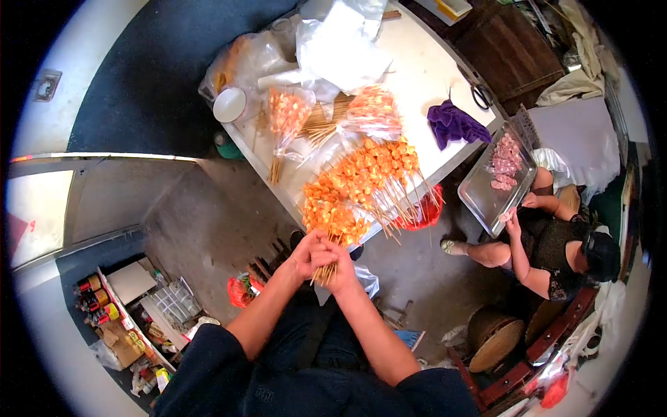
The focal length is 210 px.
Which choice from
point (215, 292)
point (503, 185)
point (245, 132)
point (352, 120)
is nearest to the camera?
point (352, 120)

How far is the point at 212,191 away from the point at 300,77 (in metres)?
0.90

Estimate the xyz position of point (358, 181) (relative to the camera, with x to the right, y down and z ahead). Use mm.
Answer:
(72, -91, 585)

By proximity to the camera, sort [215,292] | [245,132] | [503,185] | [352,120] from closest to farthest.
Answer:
[352,120], [245,132], [503,185], [215,292]

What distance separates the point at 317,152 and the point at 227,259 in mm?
954

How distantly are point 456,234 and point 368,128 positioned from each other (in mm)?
924

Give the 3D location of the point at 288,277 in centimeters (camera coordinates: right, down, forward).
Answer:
(-8.9, 12.8, 41.2)

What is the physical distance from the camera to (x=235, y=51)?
51.3 cm

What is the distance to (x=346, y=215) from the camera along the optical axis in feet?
1.79

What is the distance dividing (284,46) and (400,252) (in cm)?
111.9

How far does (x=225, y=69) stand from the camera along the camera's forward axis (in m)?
0.53

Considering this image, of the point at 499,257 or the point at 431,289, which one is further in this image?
the point at 431,289

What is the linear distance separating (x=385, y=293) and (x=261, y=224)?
822 mm

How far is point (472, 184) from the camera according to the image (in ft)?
2.46

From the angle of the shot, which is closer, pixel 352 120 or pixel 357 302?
pixel 357 302

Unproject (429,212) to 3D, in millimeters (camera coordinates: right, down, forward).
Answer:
(427, -6, 866)

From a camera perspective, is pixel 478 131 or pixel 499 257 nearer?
pixel 478 131

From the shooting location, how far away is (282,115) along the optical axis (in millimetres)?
514

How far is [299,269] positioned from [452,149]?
22.91 inches

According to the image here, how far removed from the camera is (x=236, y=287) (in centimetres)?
95.6

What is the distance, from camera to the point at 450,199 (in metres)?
1.09

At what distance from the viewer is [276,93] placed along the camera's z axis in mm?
505

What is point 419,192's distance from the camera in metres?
0.62
